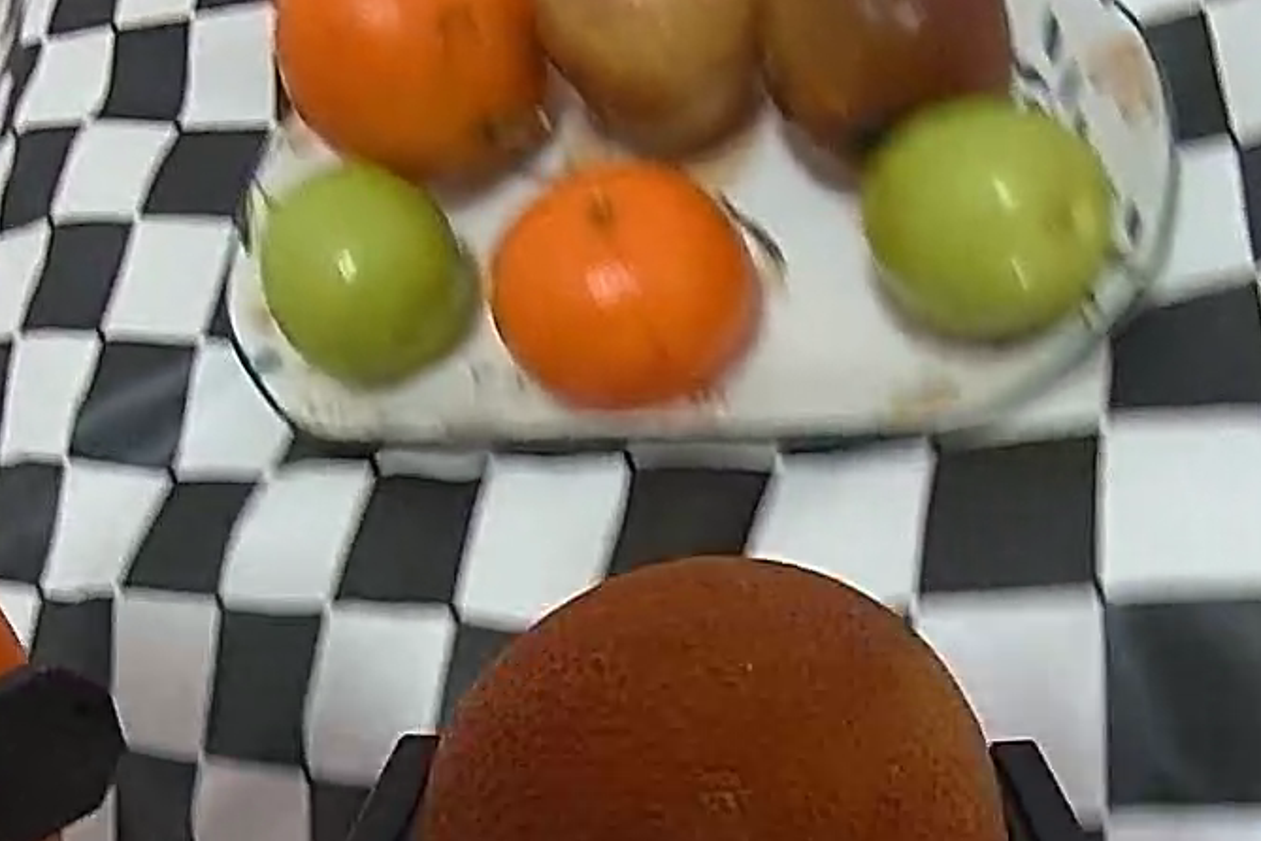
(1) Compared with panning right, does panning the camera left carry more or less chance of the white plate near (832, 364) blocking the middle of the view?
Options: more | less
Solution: less
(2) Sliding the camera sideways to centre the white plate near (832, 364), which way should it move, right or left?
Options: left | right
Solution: right
